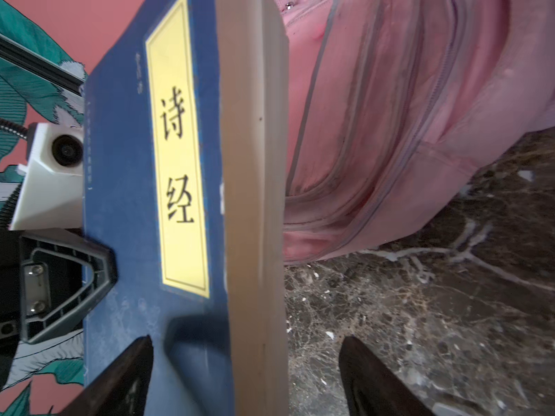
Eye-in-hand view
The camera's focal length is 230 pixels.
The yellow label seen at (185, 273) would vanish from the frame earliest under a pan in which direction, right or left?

right

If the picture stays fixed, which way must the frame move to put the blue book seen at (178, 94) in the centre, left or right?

left

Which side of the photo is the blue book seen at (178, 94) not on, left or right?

right

